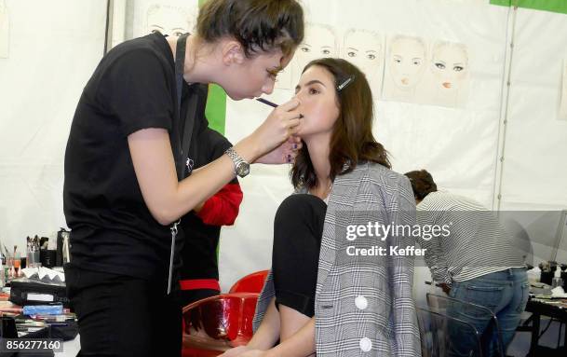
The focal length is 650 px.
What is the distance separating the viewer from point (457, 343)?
1788mm

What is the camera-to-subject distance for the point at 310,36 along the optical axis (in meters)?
3.21

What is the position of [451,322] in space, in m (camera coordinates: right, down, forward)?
(0.43, 0.37, 1.66)

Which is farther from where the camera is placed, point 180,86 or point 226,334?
point 226,334

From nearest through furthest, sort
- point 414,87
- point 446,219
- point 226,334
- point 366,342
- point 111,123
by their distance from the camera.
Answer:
point 111,123 < point 366,342 < point 226,334 < point 446,219 < point 414,87

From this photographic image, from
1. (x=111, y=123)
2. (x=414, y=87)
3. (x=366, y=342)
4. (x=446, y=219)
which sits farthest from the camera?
(x=414, y=87)

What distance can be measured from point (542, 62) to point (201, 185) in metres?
2.92

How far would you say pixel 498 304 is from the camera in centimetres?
264

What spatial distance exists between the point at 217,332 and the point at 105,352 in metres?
0.77

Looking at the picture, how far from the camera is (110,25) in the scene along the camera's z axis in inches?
115

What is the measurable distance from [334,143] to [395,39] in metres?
1.83

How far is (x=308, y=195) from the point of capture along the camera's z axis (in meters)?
1.50

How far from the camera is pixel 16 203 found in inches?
113

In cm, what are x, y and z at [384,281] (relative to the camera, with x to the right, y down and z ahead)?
(22, 22, 139)

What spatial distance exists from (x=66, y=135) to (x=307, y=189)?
1562mm

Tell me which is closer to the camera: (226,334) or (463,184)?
(226,334)

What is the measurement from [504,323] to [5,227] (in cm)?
218

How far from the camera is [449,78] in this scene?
3.41m

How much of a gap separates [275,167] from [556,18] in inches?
69.0

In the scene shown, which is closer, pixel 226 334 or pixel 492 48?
pixel 226 334

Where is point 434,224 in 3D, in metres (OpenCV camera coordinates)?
(0.63, 0.19, 2.72)

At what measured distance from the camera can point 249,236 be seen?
3.14 meters

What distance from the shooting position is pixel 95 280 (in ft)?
3.48
